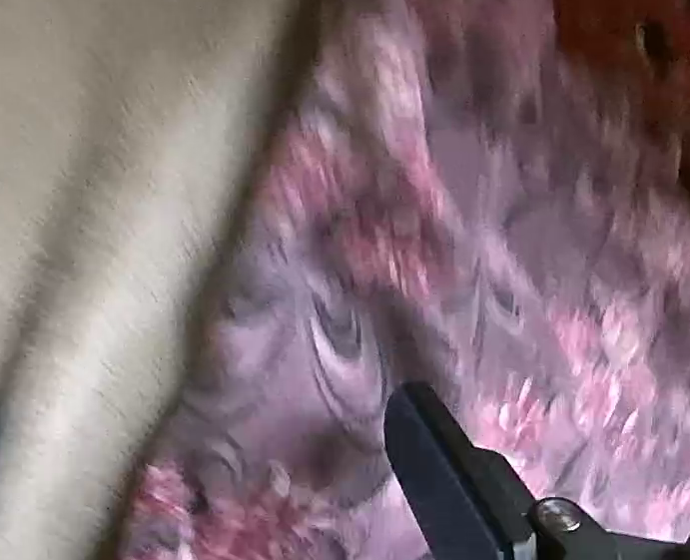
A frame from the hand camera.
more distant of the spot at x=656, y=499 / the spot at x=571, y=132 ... the spot at x=656, y=499
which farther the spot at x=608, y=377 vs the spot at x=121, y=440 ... the spot at x=608, y=377
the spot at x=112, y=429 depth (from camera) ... 10.0 cm
